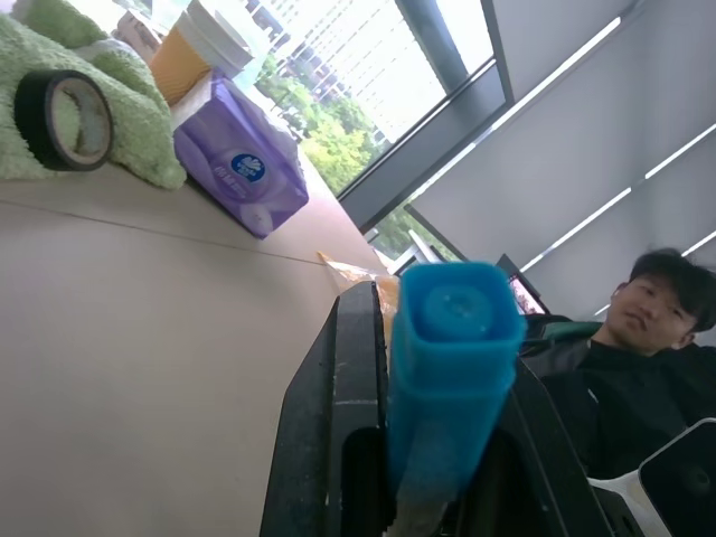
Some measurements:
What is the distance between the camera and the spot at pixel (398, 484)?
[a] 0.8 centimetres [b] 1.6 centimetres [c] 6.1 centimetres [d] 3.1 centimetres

c

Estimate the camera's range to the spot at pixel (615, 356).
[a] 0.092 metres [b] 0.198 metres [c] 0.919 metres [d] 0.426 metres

c

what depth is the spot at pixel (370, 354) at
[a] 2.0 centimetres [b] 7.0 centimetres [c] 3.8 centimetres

b

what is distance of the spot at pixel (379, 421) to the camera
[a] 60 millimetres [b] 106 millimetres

a

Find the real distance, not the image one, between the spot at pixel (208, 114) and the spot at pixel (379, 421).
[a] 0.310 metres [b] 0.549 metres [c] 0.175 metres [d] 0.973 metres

a

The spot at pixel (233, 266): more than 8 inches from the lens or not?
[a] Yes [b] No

a

